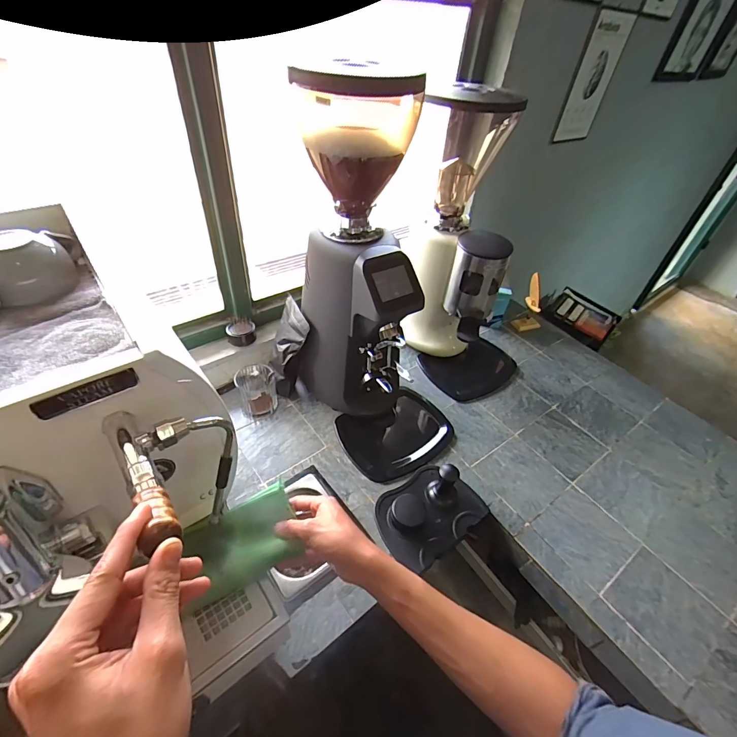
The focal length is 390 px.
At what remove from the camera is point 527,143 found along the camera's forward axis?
3.826 feet

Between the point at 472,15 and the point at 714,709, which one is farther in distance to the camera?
the point at 472,15

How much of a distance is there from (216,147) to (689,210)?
2506mm

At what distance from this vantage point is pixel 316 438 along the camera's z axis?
84.1 cm

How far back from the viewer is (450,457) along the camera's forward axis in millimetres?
826

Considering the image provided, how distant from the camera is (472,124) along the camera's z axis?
36.92 inches

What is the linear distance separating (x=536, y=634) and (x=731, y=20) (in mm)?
1881

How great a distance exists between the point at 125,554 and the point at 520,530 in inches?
26.76

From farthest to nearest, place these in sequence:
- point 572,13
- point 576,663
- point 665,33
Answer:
point 665,33, point 572,13, point 576,663

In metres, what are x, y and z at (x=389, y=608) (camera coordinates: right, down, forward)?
(0.024, 0.276, 0.448)

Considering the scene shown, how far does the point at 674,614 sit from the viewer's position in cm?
63.6

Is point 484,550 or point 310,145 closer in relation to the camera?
point 310,145

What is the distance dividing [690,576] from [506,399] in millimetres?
452

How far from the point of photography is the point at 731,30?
1255 mm

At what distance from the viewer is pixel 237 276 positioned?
838 mm

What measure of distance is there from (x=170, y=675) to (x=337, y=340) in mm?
599

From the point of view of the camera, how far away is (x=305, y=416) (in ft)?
2.899

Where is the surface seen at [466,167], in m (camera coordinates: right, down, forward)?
(0.215, -0.442, 0.857)

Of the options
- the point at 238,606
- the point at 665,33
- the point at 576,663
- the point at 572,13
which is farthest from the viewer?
the point at 665,33

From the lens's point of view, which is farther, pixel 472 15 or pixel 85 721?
pixel 472 15

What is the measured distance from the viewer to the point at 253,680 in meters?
0.508

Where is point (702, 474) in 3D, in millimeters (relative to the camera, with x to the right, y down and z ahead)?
(707, 224, 826)

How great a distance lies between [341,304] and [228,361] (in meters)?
0.346
